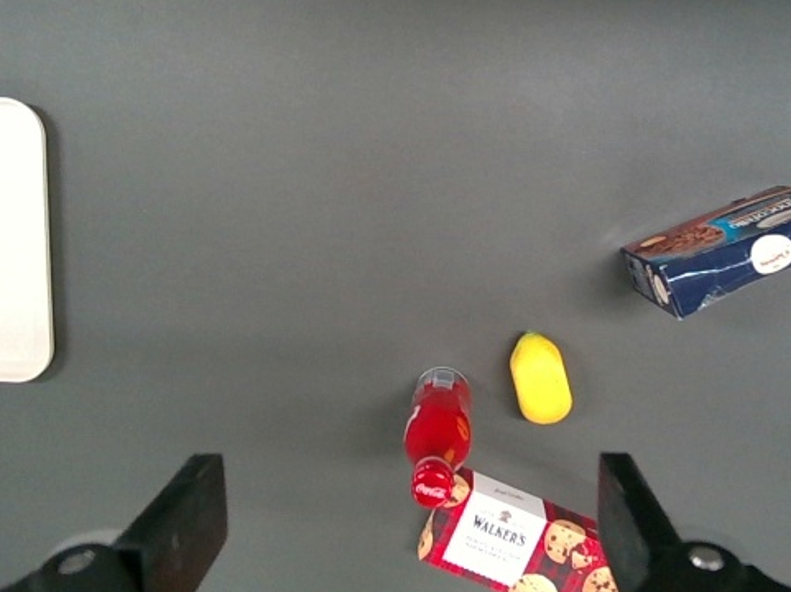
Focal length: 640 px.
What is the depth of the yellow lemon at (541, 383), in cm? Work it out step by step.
True size ≈ 8.2 cm
Edges: (528, 332), (551, 423)
Size in the image = √((551 - 528)² + (423 - 332)²) = 94 px
Distance = focal length × true size / size in the image = 640 × 8.2 / 94 = 55.8 cm
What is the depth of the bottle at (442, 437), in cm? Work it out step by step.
True size ≈ 4.9 cm
Edges: (405, 437), (469, 437)
Size in the image = 469 - 405 = 64 px
Distance = focal length × true size / size in the image = 640 × 4.9 / 64 = 49.0 cm
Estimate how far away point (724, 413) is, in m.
0.601
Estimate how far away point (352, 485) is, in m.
0.615
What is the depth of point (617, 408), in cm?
60.2
